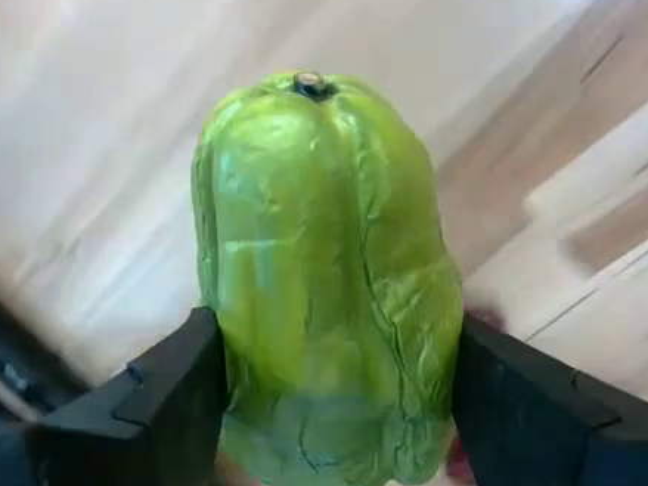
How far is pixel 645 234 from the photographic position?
189 mm

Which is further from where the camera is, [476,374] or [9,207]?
[9,207]

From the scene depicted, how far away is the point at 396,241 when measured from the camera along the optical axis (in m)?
0.09

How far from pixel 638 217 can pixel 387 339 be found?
0.492 feet

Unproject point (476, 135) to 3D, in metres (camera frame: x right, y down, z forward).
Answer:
(0.057, -0.041, 0.184)

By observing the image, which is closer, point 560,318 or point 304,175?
point 304,175

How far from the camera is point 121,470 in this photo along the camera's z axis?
5.2cm

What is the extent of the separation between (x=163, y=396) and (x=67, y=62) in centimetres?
17.9

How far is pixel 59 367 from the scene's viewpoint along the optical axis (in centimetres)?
23.7

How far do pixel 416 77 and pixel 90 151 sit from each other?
139mm

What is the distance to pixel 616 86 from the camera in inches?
6.84

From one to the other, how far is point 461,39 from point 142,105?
127 millimetres

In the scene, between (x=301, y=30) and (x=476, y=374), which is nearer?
(x=476, y=374)

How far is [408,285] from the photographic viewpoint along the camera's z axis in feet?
0.29

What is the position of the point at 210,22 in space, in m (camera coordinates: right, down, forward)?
(-0.043, -0.084, 0.181)

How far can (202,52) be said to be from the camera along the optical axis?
185 mm

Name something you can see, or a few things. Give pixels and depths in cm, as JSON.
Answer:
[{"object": "green pepper", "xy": [326, 275], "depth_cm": 8.4}]

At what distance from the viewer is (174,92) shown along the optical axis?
0.19 meters
